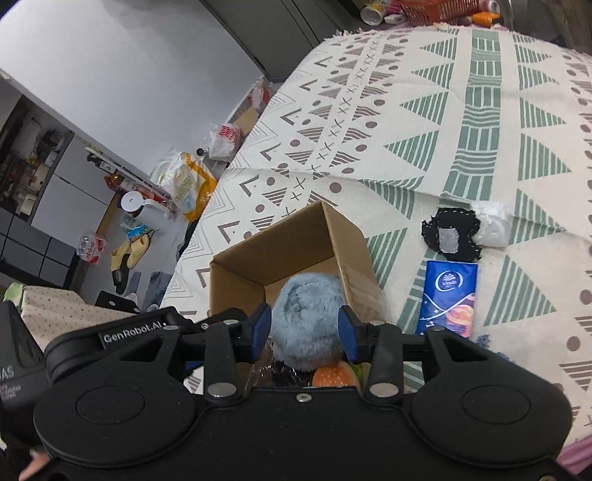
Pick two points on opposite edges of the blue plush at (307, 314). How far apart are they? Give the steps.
True size ≈ 9.2 cm
Edge pixels: (304, 371), (310, 272)
Size in pixels = √((310 - 304)² + (371 - 272)²) = 99 px
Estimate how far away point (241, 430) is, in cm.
4.4
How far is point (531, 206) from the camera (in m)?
0.206
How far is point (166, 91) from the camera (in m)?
1.068
